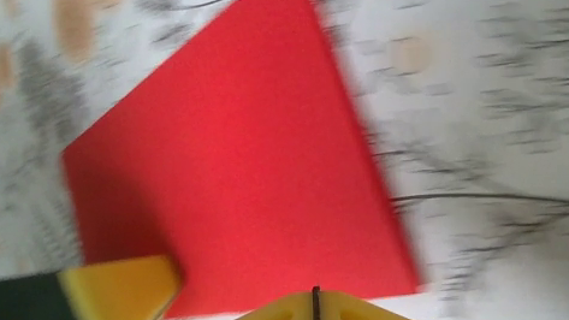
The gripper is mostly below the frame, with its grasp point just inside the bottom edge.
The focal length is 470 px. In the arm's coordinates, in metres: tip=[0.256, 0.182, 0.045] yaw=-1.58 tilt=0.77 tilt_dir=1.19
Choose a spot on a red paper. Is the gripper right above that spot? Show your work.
Red paper: pixel (232, 165)
Spot straight below the gripper: (405, 257)
Gap right in the picture ≈ -0.064 m
Gap up in the picture ≈ 0.014 m
Picture right, in the arm's axes = (cos(yaw), sin(yaw)) = (cos(-1.58), sin(-1.58)) = (-0.009, -1.000)
Picture up, in the arm's axes = (-sin(yaw), cos(yaw)) = (1.000, -0.009)
Move = gap right * picture right + gap up * picture up = -0.064 * (-0.009, -1.000) + 0.014 * (1.000, -0.009) = (0.015, 0.064) m
Target = tip + move = (0.256, 0.182) + (0.015, 0.064) = (0.271, 0.246) m
Distance to move = sqrt(0.015^2 + 0.064^2) = 0.066 m
Lined up (within 0.02 m)? 0.066 >= 0.02, so no
